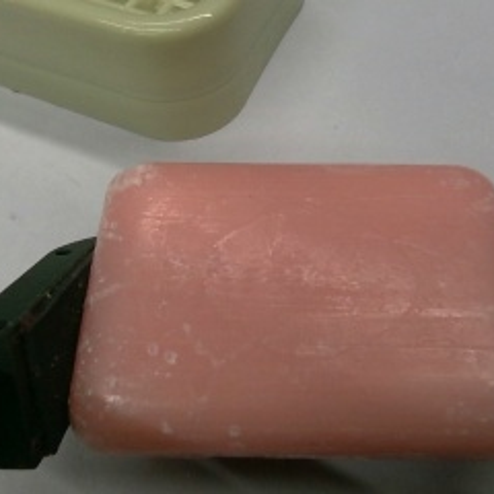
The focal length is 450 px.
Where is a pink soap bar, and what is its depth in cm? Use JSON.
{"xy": [309, 324], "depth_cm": 6.4}
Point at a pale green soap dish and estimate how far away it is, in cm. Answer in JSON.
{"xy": [153, 64], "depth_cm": 10.3}
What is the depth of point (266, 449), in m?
0.060
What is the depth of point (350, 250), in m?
0.070
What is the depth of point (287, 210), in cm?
7.3
